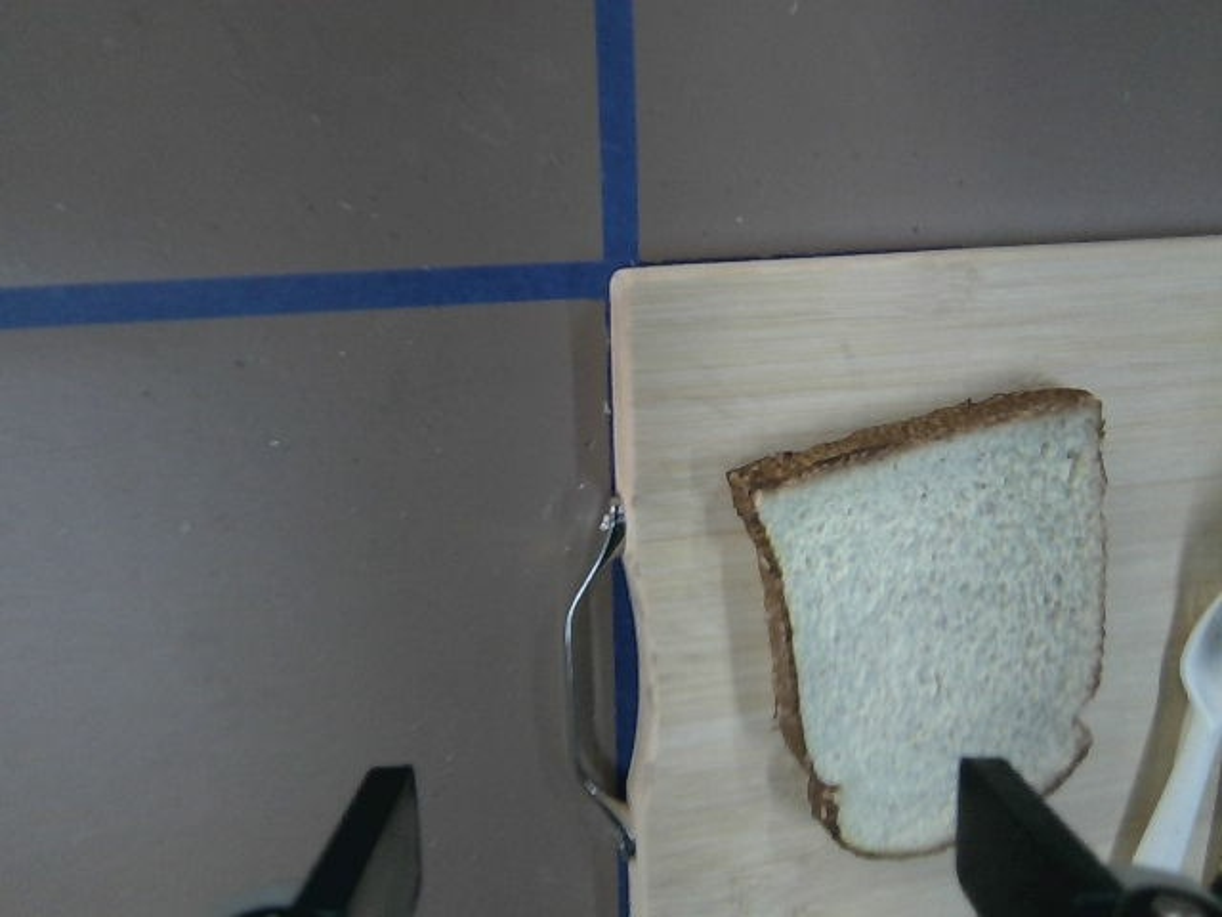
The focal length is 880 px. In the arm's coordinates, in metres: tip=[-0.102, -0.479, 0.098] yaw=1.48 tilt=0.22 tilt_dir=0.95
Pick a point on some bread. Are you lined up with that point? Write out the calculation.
Bread: pixel (930, 545)
Where the gripper would land: (590, 591)
Offset right in the picture ~ 0.095 m
Offset up in the picture ~ 0.014 m
Picture right, in the arm's axes = (cos(yaw), sin(yaw)) = (cos(1.48), sin(1.48)) = (0.091, 0.996)
Picture up, in the arm's axes = (-sin(yaw), cos(yaw)) = (-0.996, 0.091)
Move = offset right * picture right + offset up * picture up = 0.095 * (0.091, 0.996) + 0.014 * (-0.996, 0.091) = (-0.005, 0.096) m
Goal = tip + move = (-0.102, -0.479) + (-0.005, 0.096) = (-0.107, -0.383) m
Length of the move = sqrt((-0.005)**2 + 0.096**2) = 0.096 m
Lined up (within 0.02 m)? 0.096 >= 0.02, so no
